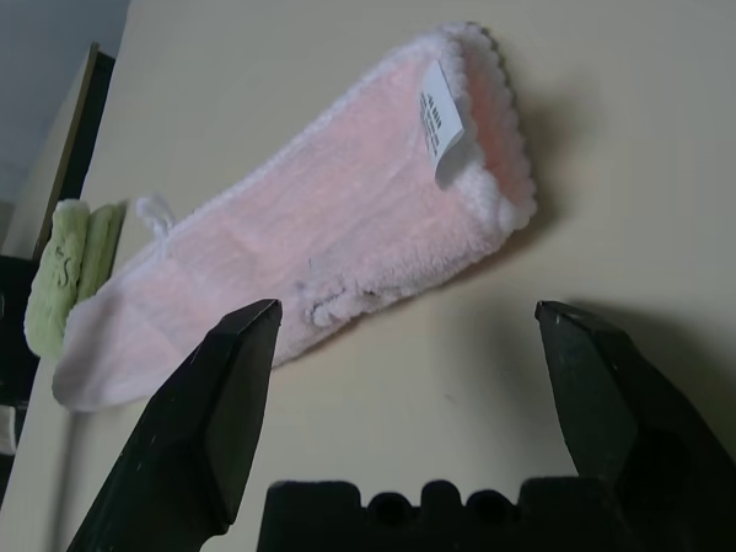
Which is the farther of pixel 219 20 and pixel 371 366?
pixel 219 20

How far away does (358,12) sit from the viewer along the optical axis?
28.3 cm

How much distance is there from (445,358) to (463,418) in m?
0.02

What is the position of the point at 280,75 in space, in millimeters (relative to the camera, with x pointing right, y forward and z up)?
(-61, 341, 141)

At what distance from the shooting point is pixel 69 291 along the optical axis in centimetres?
50.7

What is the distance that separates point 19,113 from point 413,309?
2.45m

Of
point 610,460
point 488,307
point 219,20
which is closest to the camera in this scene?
point 610,460

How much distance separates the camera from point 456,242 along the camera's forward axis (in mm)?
155

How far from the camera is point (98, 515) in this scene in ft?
0.22

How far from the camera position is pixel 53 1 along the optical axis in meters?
1.59

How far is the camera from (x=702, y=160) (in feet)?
0.41

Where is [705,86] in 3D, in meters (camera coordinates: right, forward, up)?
(0.089, 0.129, 0.050)

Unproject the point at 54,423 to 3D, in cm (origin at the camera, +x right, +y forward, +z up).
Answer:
(-36.2, 54.8, -17.0)

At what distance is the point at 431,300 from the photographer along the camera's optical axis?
0.581 feet

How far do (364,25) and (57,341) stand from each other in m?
0.47

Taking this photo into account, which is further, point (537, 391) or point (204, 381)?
point (537, 391)

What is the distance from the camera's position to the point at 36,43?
5.653ft

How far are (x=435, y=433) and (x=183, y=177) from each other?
0.36m

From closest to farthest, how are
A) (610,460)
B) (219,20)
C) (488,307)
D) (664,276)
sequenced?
1. (610,460)
2. (664,276)
3. (488,307)
4. (219,20)

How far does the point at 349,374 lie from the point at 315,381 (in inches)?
0.85

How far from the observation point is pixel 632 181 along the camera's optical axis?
0.14 metres

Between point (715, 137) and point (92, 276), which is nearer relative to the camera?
point (715, 137)

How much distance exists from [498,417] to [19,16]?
2145 mm
